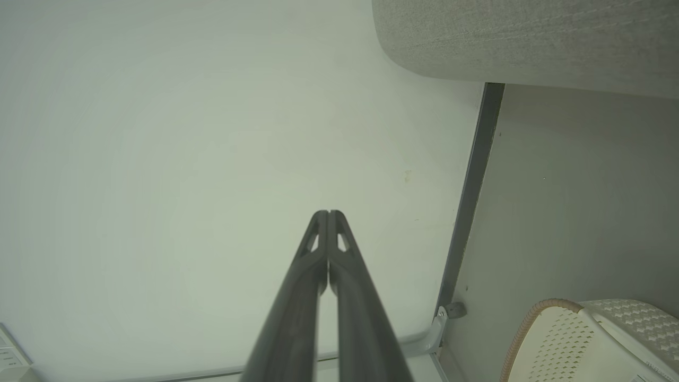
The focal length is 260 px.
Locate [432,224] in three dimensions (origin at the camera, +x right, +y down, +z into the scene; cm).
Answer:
(25.5, 3.9, 70.7)

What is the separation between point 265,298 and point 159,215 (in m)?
0.345

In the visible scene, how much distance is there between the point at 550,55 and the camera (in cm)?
16.6

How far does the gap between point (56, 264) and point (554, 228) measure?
3.559 feet

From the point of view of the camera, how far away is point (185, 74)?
1.468ft

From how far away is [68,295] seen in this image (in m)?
0.601

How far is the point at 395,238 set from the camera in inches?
27.87

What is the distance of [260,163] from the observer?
550mm

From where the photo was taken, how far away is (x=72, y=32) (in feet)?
1.247

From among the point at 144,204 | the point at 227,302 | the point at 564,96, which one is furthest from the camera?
the point at 227,302

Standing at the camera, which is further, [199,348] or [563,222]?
[199,348]

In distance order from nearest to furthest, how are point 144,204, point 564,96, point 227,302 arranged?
point 564,96 < point 144,204 < point 227,302

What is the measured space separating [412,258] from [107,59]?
0.801 metres

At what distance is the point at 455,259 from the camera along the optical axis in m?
0.786

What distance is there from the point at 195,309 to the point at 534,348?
0.779m

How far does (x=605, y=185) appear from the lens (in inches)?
15.27

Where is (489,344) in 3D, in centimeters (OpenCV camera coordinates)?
(41.9, 37.4, 69.7)

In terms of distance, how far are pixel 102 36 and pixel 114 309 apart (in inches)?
25.02

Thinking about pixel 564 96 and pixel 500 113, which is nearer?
pixel 564 96

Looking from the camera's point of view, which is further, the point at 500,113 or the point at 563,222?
the point at 500,113

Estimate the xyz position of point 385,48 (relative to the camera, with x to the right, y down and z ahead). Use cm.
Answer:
(7.5, -26.3, 41.0)

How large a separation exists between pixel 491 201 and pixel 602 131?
28.9cm

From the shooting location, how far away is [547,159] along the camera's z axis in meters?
0.485
